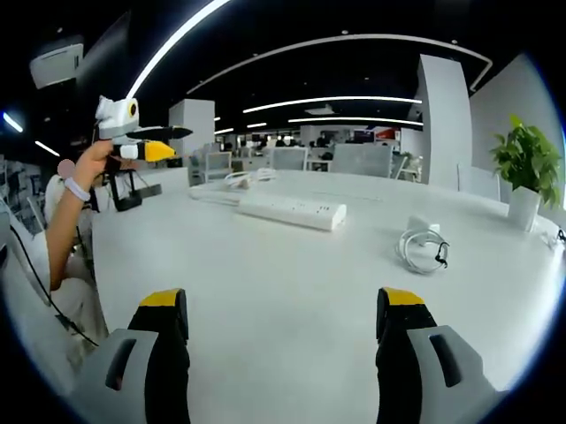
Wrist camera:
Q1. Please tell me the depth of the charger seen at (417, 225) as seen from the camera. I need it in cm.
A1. Close to 23 centimeters.

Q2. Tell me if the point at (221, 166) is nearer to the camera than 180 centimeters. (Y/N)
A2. N.

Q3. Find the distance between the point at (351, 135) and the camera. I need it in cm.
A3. The point at (351, 135) sits about 425 centimeters away.

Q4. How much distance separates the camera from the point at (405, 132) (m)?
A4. I'd estimate 3.75 meters.

